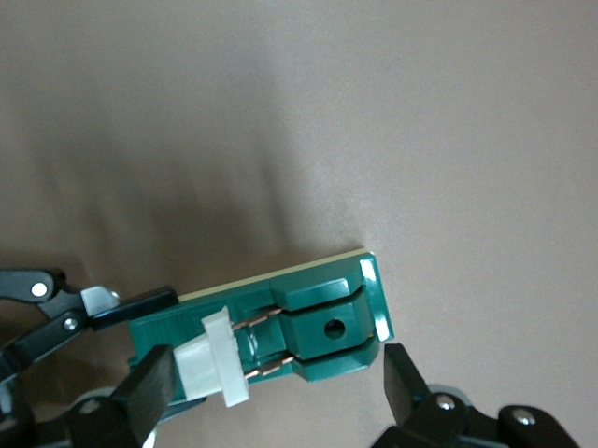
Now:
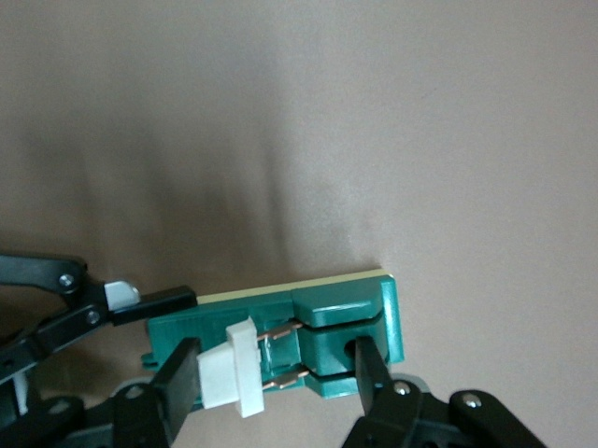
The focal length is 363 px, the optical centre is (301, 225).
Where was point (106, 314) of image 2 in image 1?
[85, 320]
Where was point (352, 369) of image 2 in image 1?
[335, 349]
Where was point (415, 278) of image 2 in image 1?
[399, 254]
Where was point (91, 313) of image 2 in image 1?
[68, 320]
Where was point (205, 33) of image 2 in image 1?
[156, 31]
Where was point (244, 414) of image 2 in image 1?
[228, 404]
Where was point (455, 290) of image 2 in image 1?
[442, 262]
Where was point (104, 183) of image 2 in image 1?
[75, 192]
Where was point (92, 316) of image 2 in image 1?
[70, 324]
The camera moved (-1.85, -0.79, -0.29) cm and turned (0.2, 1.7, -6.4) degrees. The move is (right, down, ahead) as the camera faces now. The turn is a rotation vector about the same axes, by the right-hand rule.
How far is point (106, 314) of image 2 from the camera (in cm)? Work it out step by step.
Match in image 1: (85, 320)
Lens distortion: small
With the camera's turn undone = (85, 320) rotated by (-0.2, -1.7, 6.4) degrees = (60, 297)
Parallax in x = 60 - 106 = -46 px
Pixels from centre = 60 - 301 = -241 px
Depth = (focal length * move right - pixels from centre * move ahead) / parallax = (363 * (-1.85) - (-241) * (-0.29)) / (-46) = (-671.55 - 69.89) / (-46) = -741.44 / (-46) = 16.1 cm
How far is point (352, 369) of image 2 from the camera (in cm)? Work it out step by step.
Match in image 1: (335, 349)
Lens distortion: small
With the camera's turn undone = (335, 349) rotated by (-0.2, -1.7, 6.4) degrees = (310, 353)
Parallax in x = 310 - 352 = -42 px
Pixels from centre = 310 - 301 = 9 px
Depth = (focal length * move right - pixels from centre * move ahead) / parallax = (363 * (-1.85) - 9 * (-0.29)) / (-42) = (-671.55 - (-2.61)) / (-42) = -668.94 / (-42) = 15.9 cm
